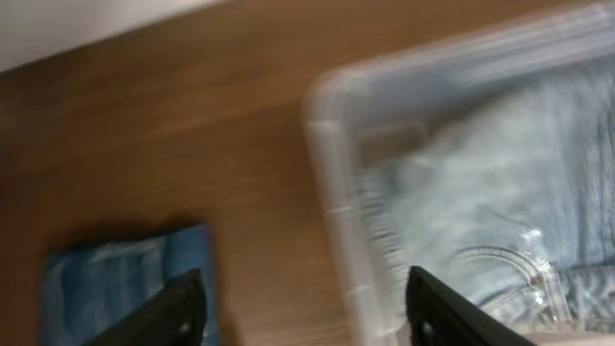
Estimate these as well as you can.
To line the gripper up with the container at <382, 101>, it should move 6 centimeters right and 2 centimeters up.
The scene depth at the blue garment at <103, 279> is 32 centimeters.
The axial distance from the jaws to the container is 17 centimeters.
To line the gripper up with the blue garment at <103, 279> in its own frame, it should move 21 centimeters left and 17 centimeters down.
